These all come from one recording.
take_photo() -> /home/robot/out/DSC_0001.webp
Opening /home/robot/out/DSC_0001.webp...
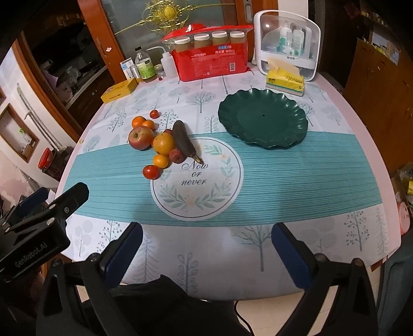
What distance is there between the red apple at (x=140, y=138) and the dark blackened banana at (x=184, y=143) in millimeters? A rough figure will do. about 120 mm
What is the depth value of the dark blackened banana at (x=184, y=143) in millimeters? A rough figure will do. about 336 mm
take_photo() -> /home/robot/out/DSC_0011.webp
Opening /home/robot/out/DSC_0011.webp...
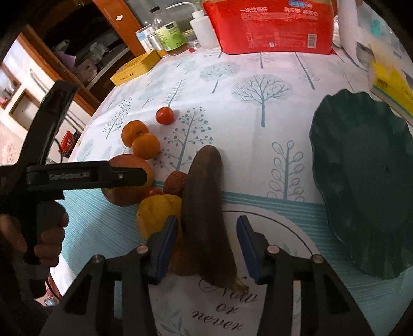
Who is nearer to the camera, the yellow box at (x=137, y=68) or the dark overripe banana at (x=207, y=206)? the dark overripe banana
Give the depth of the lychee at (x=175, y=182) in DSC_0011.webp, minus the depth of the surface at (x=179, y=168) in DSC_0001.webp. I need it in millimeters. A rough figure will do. -196 mm
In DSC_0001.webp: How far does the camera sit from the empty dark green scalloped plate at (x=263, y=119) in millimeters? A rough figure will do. about 382 mm
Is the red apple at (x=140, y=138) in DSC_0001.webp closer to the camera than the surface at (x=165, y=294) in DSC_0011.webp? no
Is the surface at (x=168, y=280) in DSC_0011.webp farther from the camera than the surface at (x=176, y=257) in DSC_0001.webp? no
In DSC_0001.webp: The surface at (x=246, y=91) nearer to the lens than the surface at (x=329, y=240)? no
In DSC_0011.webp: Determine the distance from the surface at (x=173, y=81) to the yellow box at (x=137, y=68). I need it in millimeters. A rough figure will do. about 223 mm
